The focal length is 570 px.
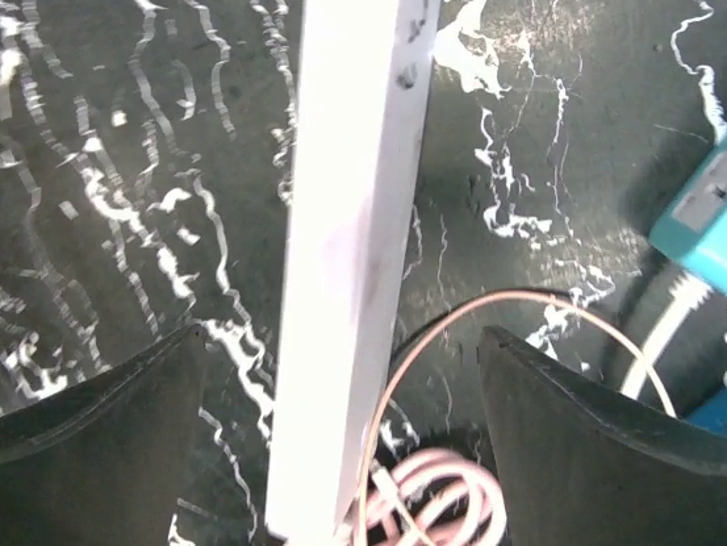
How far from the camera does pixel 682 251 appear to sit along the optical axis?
22.4cm

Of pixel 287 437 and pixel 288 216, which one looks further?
pixel 288 216

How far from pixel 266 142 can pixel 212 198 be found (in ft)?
0.135

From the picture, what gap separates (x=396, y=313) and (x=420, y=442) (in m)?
0.079

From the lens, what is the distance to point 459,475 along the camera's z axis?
31.3 centimetres

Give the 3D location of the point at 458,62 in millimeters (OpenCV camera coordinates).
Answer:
(42, -94, 254)

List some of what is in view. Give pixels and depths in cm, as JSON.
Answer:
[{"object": "white power strip", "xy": [355, 180], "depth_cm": 18.7}]

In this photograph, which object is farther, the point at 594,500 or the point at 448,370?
the point at 448,370

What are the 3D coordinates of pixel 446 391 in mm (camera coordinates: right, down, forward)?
(43, 62, 302)

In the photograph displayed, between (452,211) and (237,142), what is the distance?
111 millimetres

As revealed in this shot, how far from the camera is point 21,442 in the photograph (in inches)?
2.85

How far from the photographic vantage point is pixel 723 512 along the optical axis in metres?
0.054

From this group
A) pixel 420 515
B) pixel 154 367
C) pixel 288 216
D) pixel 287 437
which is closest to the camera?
pixel 154 367

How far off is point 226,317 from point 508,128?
0.173m

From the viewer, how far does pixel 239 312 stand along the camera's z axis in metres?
0.306

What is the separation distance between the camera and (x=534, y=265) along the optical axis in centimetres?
27.6

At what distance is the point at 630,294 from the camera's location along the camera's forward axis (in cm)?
27.3

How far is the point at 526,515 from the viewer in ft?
0.366
